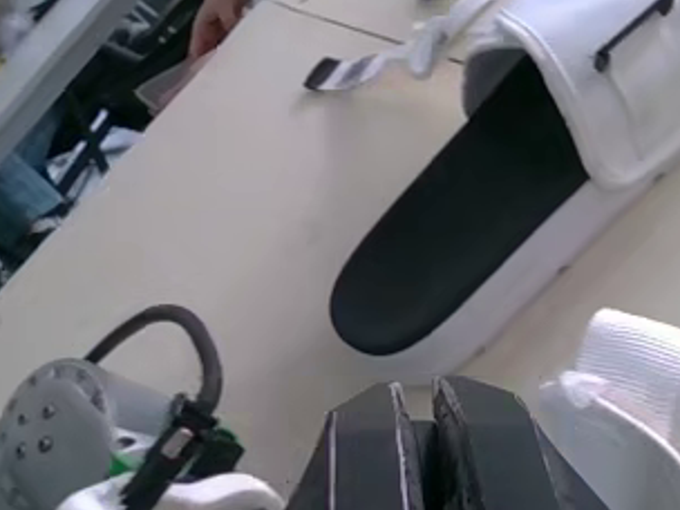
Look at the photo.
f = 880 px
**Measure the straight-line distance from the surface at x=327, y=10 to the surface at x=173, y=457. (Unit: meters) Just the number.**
0.490

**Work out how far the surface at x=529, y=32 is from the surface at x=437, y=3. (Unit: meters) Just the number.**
0.258

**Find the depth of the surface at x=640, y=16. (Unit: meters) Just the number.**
0.306

